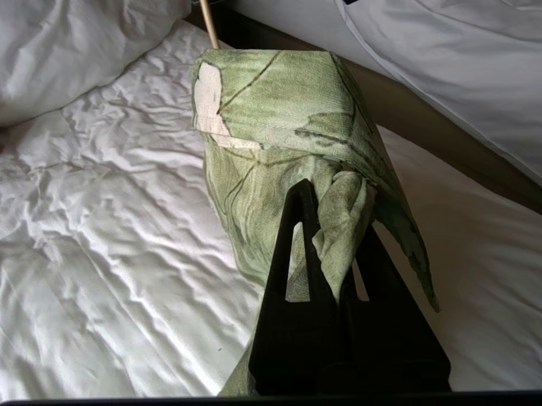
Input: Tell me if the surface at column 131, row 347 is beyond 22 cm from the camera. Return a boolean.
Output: True
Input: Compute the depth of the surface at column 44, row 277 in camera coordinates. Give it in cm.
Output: Around 54.1 cm.
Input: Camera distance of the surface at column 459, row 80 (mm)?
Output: Around 1054 mm.
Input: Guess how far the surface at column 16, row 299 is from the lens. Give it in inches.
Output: Around 20.4 in.
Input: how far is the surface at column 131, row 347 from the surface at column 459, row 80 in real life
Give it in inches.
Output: Around 43.0 in.
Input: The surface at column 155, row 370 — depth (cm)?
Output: Around 44.5 cm.
